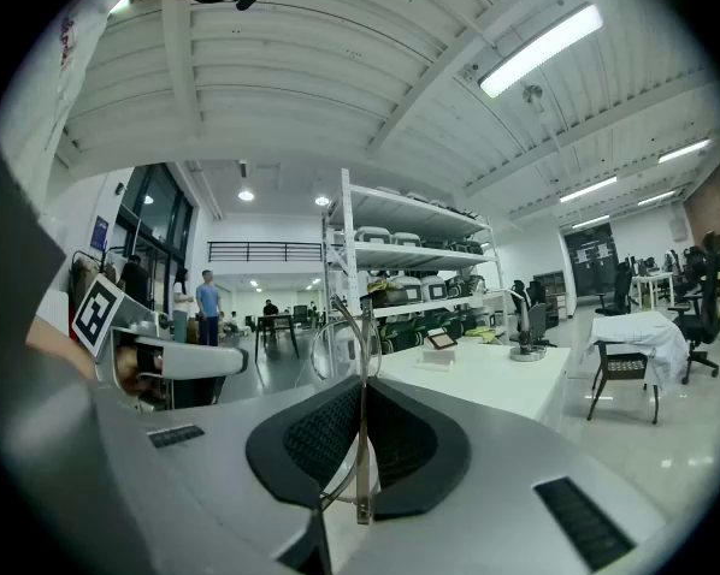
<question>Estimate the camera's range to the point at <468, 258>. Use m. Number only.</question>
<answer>1.58</answer>
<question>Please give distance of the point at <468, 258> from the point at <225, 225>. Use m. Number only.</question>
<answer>7.36</answer>
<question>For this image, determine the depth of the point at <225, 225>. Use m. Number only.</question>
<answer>5.53</answer>
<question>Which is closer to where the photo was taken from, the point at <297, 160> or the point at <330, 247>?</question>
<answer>point at <330, 247></answer>
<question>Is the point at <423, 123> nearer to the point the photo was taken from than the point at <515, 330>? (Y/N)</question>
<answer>Y.</answer>
